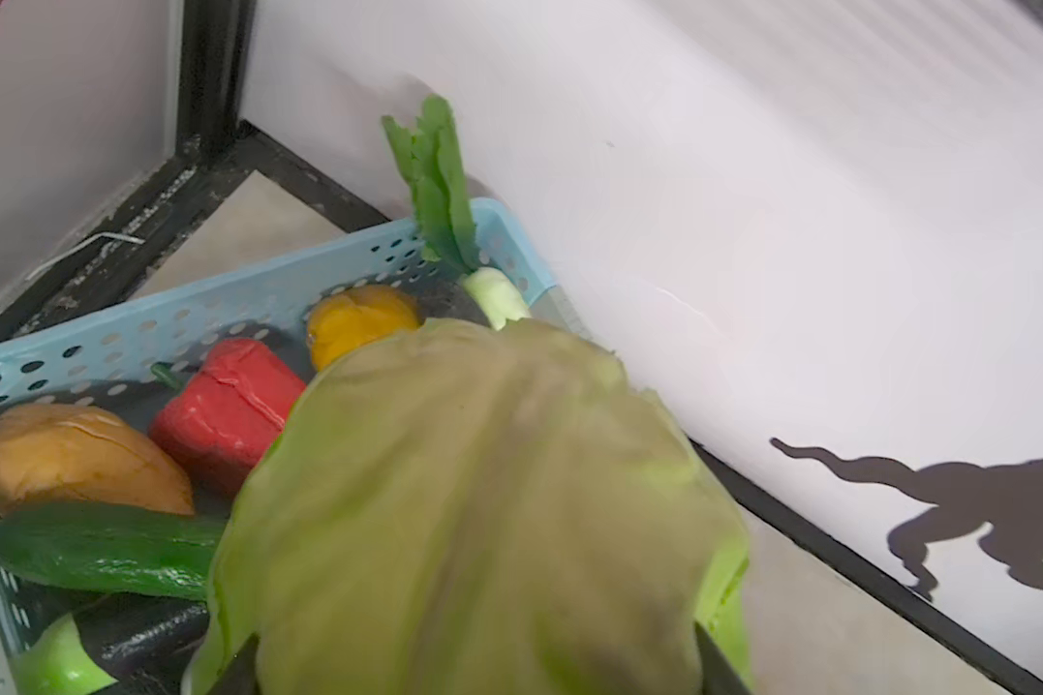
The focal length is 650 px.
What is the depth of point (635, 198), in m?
0.394
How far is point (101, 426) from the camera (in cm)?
27.2
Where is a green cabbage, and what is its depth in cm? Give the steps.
Pixel: (461, 468)
Edges: (211, 612), (715, 612)
Span in the image = 715 - 211 = 504 px
Real span ≈ 6.4 cm
Distance = focal length · real span / span in the image = 650 · 6.4 / 504 = 8.3 cm
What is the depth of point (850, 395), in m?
0.434
